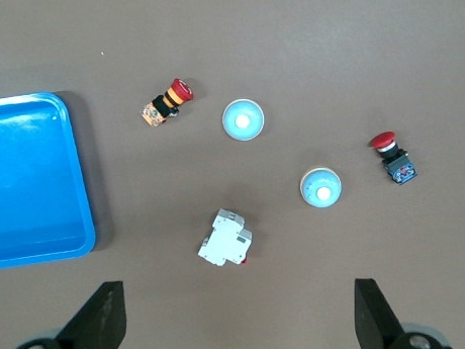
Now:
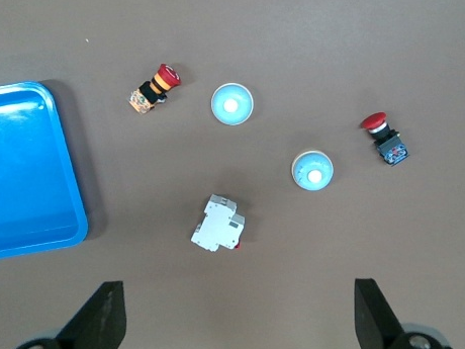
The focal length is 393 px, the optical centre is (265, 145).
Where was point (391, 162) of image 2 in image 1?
[399, 181]
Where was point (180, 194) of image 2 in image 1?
[188, 208]
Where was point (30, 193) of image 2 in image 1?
[39, 203]
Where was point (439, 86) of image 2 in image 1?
[447, 107]
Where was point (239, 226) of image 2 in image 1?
[246, 241]
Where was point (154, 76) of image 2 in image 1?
[167, 90]
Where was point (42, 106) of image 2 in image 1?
[56, 117]
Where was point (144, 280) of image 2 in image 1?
[149, 293]
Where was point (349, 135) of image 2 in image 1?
[357, 153]
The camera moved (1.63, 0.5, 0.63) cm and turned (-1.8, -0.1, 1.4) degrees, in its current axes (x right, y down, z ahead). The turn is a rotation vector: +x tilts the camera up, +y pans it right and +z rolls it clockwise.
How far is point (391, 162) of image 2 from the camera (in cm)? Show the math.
Same point in image 1: (399, 181)
Lens distortion: small
Without the rotation = (399, 181) rotated by (1.8, 0.1, -1.4) degrees = (400, 165)
Disparity in x = 400 - 391 = 9 px, too small to triangulate
Depth by eye ≈ 59.2 cm
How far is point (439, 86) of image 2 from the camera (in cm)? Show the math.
Same point in image 1: (447, 107)
Lens distortion: small
Without the rotation = (447, 107) rotated by (1.8, 0.1, -1.4) degrees = (447, 90)
Disparity in x = 447 - 439 = 8 px, too small to triangulate
Depth by eye ≈ 59.3 cm
